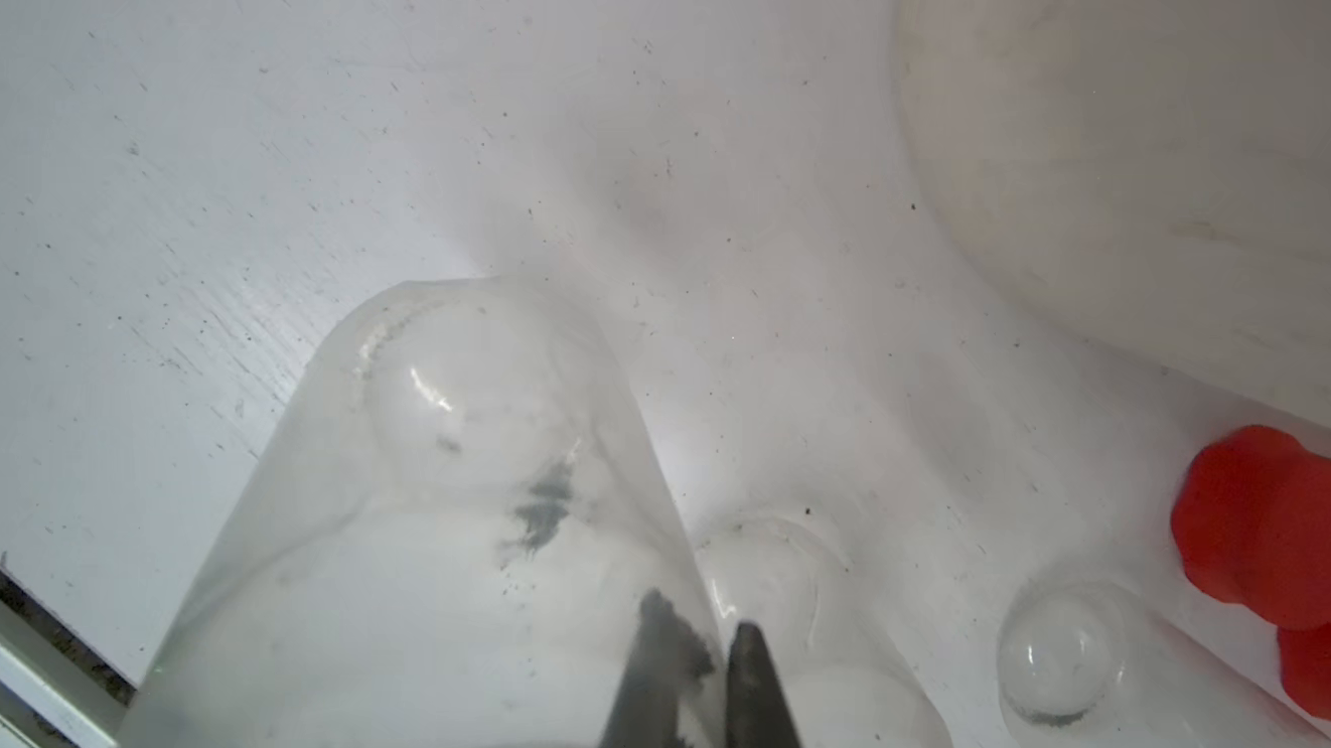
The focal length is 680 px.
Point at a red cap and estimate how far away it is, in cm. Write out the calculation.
Position in the image: (1274, 516)
Opposite edges: (1244, 604), (1311, 453)
Size in pixels = √((1311 - 1244)² + (604 - 453)²) = 165 px
Physical size ≈ 6.0 cm
Depth = focal length · physical size / size in pixels = 680 · 6.0 / 165 = 24.7 cm
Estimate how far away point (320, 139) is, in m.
0.22
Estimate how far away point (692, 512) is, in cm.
25.1
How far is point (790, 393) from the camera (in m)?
0.25
